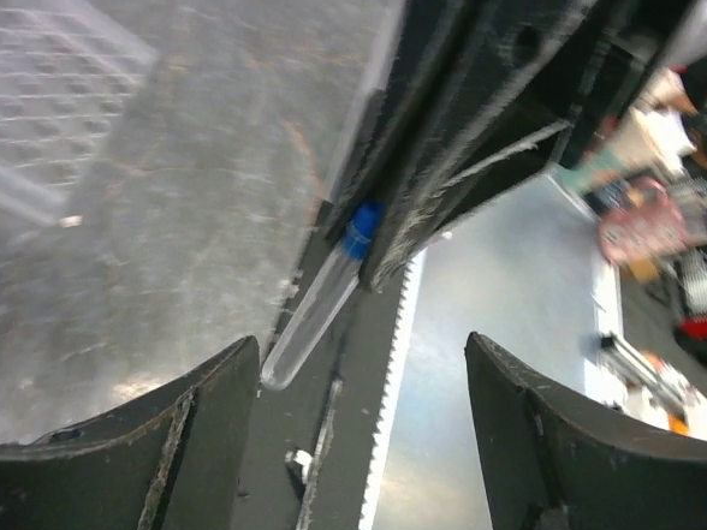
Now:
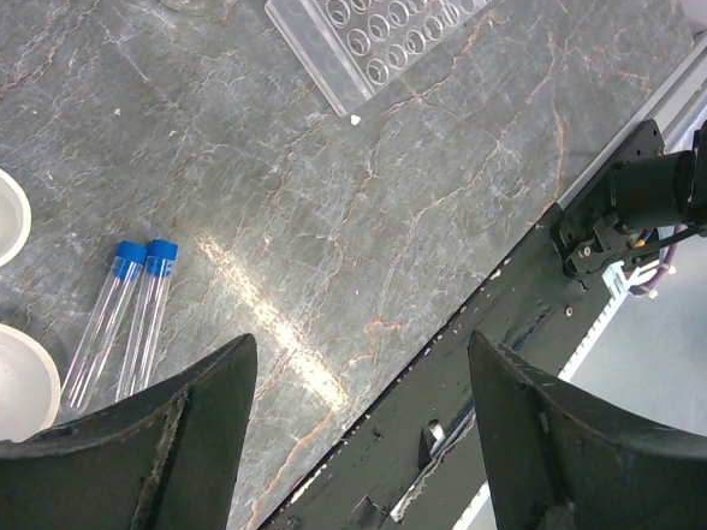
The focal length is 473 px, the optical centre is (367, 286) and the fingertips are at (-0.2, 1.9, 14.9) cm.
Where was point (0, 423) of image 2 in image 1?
out of view
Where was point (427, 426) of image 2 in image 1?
[289, 458]
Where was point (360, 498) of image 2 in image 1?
out of view
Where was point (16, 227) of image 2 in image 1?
out of view
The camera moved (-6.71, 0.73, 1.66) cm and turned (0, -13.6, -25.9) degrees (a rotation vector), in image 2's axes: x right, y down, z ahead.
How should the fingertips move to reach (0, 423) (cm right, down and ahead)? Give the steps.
Match in image 1: out of view, so can't triangulate
Depth ≈ 19.2 cm
Right of the camera ≈ -15.1 cm
Down from the camera ≈ 5.6 cm
From the fingertips = (right, down, depth) - fingertips = (-15.1, 5.6, 19.2) - (-0.2, 1.9, 14.9) = (-14.9, 3.7, 4.3) cm
Between the fingers? no
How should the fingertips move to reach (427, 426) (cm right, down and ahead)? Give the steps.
Match in image 1: (289, 458)
Lens distortion: small
Corrected for the turn = (289, 458) rotated by (0, 13.6, 25.9) degrees = (333, 428)
Disparity in x = 333 - 427 = -94 px
Pixels from centre = 333 - 367 = -34 px
Depth = (focal length × move right - pixels from centre × move ahead) / disparity = (473 × (-6.71) - (-34) × 1.66) / (-94) = (-3173.83 - (-56.44)) / (-94) = -3117.39 / (-94) = 33.2 cm
Right of the camera = (x - centre x) × depth / focal length = (427 - 367) × 33.2 / 473 = 4.2 cm
Down from the camera = (y - centre y) × depth / focal length = (426 - 286) × 33.2 / 473 = 9.8 cm
From the fingertips = (right, down, depth) - fingertips = (4.2, 9.8, 33.2) - (-0.2, 1.9, 14.9) = (4.4, 7.9, 18.3) cm
Between the fingers? no
